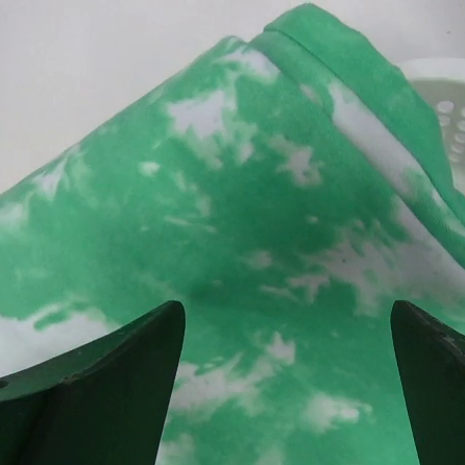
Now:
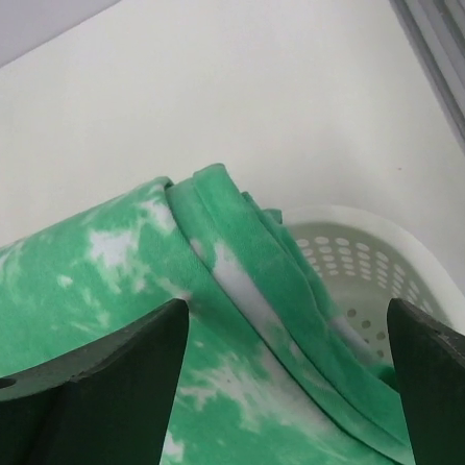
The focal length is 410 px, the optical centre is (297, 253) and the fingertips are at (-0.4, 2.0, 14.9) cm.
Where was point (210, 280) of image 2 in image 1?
[332, 129]
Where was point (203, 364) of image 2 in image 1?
[316, 244]
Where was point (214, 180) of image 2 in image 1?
[307, 16]
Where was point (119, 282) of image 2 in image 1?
[219, 153]
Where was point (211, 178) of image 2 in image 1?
[301, 15]
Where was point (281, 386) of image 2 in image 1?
[420, 244]
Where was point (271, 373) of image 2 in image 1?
[409, 231]
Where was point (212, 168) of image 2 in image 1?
[296, 8]
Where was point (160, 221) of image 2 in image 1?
[257, 69]
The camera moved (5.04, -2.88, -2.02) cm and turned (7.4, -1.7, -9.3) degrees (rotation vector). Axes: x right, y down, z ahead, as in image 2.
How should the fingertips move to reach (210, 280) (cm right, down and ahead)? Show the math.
Match in image 1: (332, 129)
Lens distortion: small
Corrected for the turn = (332, 129) rotated by (-7.4, 1.7, 9.3) degrees = (358, 192)
Disparity in x = 358 - 210 = 148 px
Pixels from centre = 358 - 297 = 61 px
Depth = (focal length · move right - pixels from centre · move ahead) / disparity = (410 · 5.04 - 61 · (-2.02)) / 148 = (2066.4 - (-123.22)) / 148 = 2189.62 / 148 = 14.8 cm
Right of the camera = (x - centre x) · depth / focal length = (210 - 297) · 14.8 / 410 = -3.1 cm
Down from the camera = (y - centre y) · depth / focal length = (280 - 253) · 14.8 / 410 = 1.0 cm
Offset = (right, down, depth) - fingertips = (-3.1, 1.0, 14.8) - (-0.4, 2.0, 14.9) = (-2.7, -1.0, -0.1) cm
Between the fingers? maybe
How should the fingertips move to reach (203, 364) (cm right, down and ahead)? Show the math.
Match in image 1: (316, 244)
Lens distortion: small
Corrected for the turn = (316, 244) rotated by (-7.4, 1.7, 9.3) degrees = (325, 301)
Disparity in x = 325 - 203 = 122 px
Pixels from centre = 325 - 297 = 28 px
Depth = (focal length · move right - pixels from centre · move ahead) / disparity = (410 · 5.04 - 28 · (-2.02)) / 122 = (2066.4 - (-56.56)) / 122 = 2122.96 / 122 = 17.4 cm
Right of the camera = (x - centre x) · depth / focal length = (203 - 297) · 17.4 / 410 = -4.0 cm
Down from the camera = (y - centre y) · depth / focal length = (364 - 253) · 17.4 / 410 = 4.7 cm
Offset = (right, down, depth) - fingertips = (-4.0, 4.7, 17.4) - (-0.4, 2.0, 14.9) = (-3.6, 2.7, 2.5) cm
Between the fingers? no
